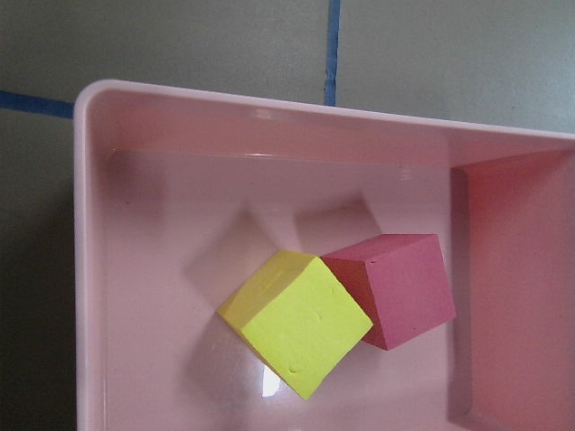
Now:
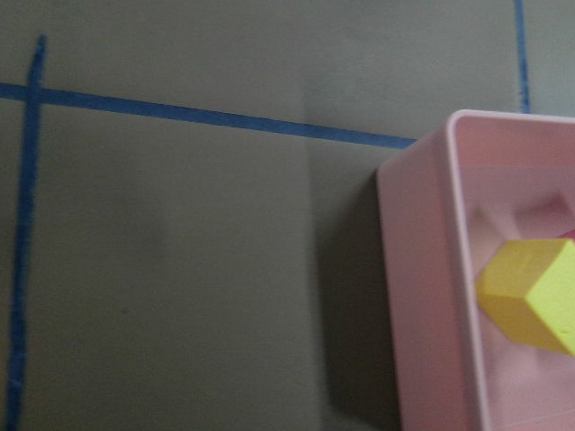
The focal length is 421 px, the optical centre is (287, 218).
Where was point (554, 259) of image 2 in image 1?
[291, 282]
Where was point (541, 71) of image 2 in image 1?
[357, 47]
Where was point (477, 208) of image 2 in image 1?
[245, 208]
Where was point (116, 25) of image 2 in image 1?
out of view
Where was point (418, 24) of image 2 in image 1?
out of view
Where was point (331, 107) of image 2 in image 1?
[38, 66]
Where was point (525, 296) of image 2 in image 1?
[243, 328]
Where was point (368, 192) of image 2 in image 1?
hidden
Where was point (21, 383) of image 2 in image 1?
out of view
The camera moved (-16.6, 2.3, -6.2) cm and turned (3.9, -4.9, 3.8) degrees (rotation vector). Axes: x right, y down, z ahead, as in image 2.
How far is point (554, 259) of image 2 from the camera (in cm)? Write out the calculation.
Same point in image 1: (291, 282)
Lens distortion: small
Without the rotation = (291, 282) rotated by (-3.9, 4.9, -3.8) degrees = (333, 310)
Shift in x = 333 - 554 = -221 px
Pixels from centre = 333 - 287 = 46 px
Depth = (focal length · move right - pixels from centre · move ahead) / shift = (421 · (-16.6) - 46 · (-6.2)) / (-221) = (-6988.6 - (-285.2)) / (-221) = -6703.4 / (-221) = 30.3 cm
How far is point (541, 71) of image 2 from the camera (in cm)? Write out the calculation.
Same point in image 1: (357, 47)
Lens distortion: small
Without the rotation = (357, 47) rotated by (-3.9, 4.9, -3.8) degrees = (382, 72)
Shift in x = 382 - 541 = -159 px
Pixels from centre = 382 - 287 = 95 px
Depth = (focal length · move right - pixels from centre · move ahead) / shift = (421 · (-16.6) - 95 · (-6.2)) / (-159) = (-6988.6 - (-589)) / (-159) = -6399.6 / (-159) = 40.2 cm
